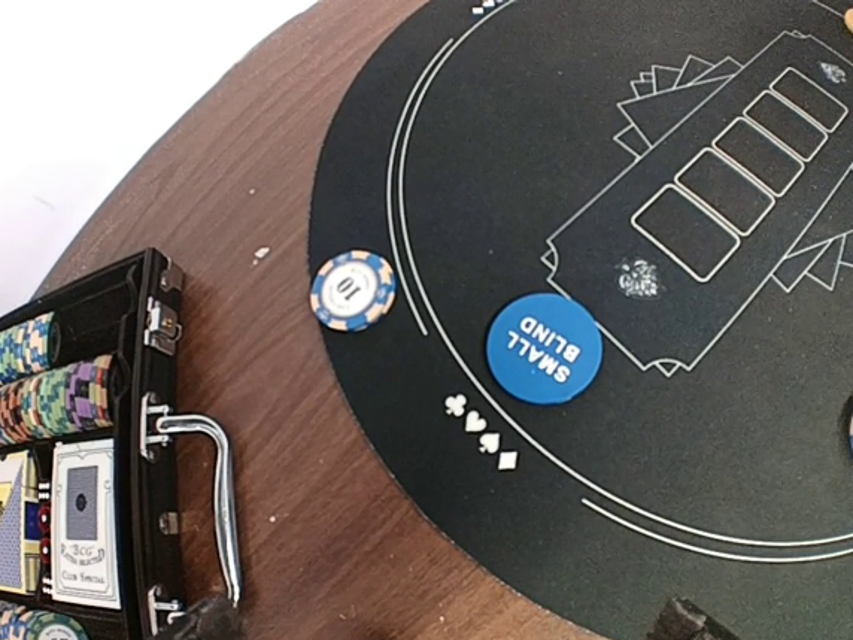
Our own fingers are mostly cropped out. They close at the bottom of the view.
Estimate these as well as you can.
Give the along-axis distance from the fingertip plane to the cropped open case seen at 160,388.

14.7 centimeters

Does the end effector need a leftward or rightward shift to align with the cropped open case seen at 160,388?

left

